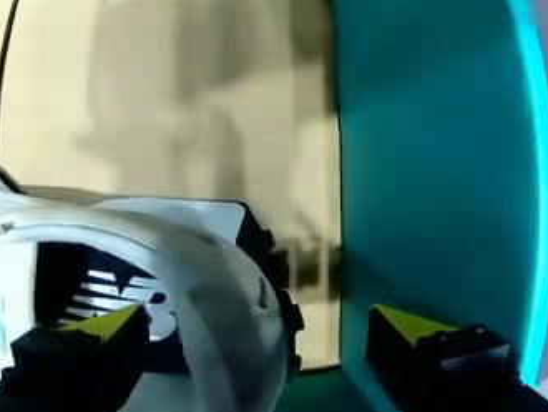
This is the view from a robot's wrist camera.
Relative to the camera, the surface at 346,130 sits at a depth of 18.4 cm.
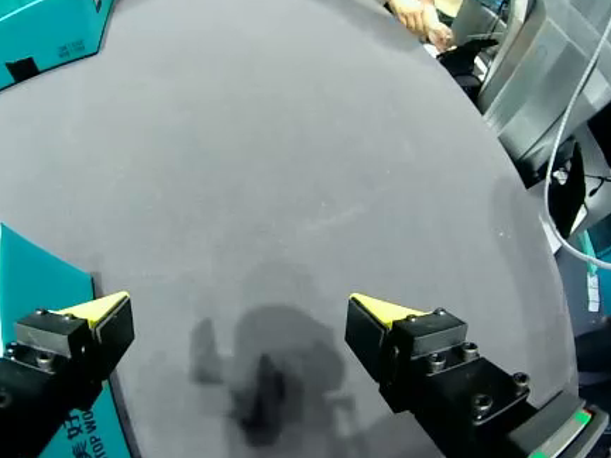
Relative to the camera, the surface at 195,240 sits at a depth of 27.7 cm.
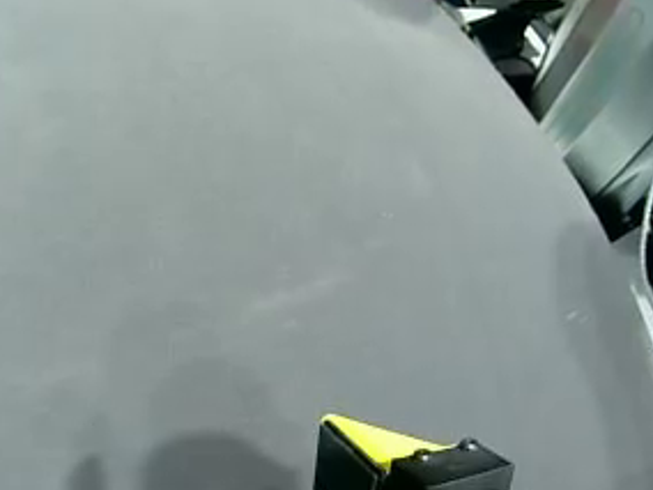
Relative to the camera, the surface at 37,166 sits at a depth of 29.6 cm.
